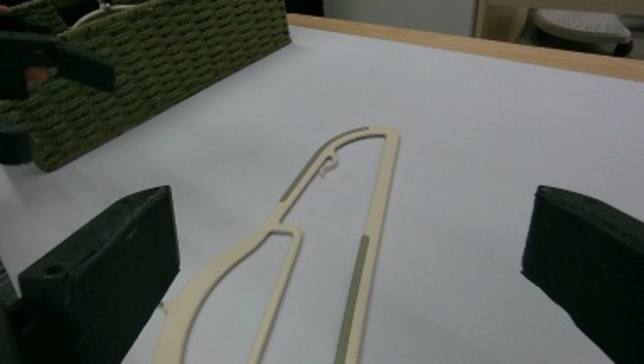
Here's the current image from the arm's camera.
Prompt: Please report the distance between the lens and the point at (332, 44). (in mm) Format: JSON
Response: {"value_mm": 535}

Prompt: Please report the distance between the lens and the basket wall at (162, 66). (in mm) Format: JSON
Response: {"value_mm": 430}

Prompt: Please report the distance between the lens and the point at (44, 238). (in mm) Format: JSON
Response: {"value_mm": 310}

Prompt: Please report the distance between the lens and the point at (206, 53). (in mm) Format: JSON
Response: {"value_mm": 465}

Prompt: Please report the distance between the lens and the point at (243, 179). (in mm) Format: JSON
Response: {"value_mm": 331}

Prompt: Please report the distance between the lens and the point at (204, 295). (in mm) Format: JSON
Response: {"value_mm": 243}

